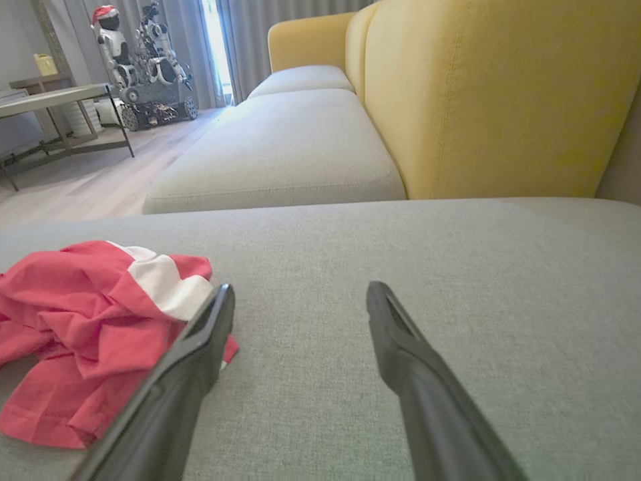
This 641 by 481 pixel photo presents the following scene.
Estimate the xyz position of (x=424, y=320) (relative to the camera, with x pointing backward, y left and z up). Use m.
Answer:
(-0.264, -0.082, -0.064)

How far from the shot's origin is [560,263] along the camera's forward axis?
32.4 centimetres

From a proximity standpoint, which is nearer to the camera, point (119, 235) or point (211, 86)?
point (119, 235)

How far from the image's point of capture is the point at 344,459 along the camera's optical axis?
0.18 meters

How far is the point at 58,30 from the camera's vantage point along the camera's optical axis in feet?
9.60

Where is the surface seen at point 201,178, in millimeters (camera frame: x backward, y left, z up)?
(-695, 253, 132)

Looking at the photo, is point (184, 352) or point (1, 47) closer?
point (184, 352)

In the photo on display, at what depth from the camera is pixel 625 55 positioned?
0.49 m

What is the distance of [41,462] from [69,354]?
7.2 centimetres

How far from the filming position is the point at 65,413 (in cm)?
19.7

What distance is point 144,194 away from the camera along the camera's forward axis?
163.6cm

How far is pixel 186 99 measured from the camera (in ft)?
10.62

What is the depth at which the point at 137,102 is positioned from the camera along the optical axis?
10.109 feet

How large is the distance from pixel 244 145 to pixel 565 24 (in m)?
0.63

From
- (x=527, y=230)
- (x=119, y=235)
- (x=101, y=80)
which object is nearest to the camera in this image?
(x=527, y=230)

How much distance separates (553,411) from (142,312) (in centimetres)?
26.6

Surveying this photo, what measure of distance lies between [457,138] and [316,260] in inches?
14.58

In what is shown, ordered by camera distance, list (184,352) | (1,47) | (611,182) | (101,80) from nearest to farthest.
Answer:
(184,352)
(611,182)
(1,47)
(101,80)

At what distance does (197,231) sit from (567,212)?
0.47m

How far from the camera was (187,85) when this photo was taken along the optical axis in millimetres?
3229

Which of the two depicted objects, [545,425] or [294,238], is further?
[294,238]

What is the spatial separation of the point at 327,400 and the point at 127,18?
4272mm

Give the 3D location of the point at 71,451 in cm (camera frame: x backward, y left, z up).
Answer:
(-19.0, 16.5, -13.9)
